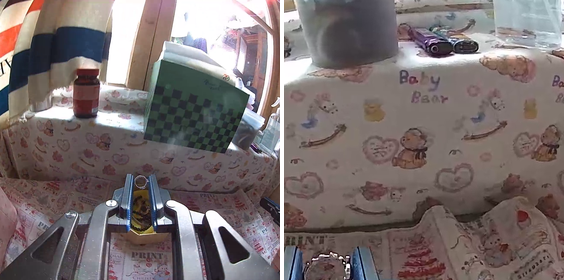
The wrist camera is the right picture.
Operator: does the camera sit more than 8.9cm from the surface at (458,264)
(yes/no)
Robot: yes
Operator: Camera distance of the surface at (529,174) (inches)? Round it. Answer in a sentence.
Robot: The range from the camera to the surface at (529,174) is 11in.
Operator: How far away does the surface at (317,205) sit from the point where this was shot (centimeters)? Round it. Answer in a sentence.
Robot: The camera is separated from the surface at (317,205) by 26cm.
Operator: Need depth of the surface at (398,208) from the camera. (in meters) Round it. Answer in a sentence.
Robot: The surface at (398,208) lies at roughly 0.28m from the camera.
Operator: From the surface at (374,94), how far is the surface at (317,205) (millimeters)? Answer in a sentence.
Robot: The surface at (317,205) lies at a distance from the surface at (374,94) of about 117mm.
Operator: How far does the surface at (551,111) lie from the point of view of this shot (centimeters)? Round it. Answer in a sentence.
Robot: The camera sees the surface at (551,111) at a depth of 26cm.
